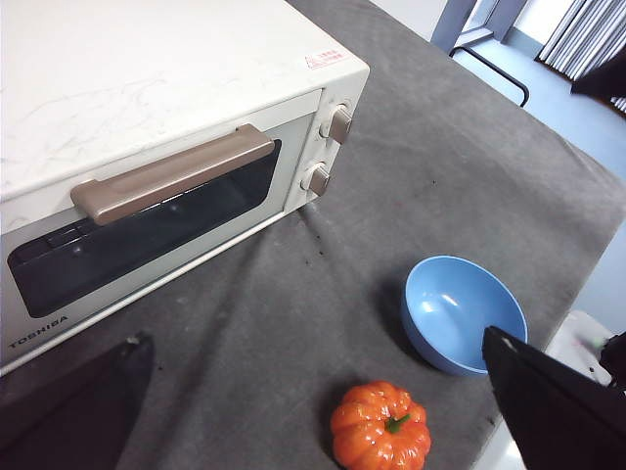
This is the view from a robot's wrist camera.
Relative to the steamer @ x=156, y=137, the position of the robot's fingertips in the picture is lower.
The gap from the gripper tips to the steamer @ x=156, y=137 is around 8 in.
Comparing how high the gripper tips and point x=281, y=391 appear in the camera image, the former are higher.
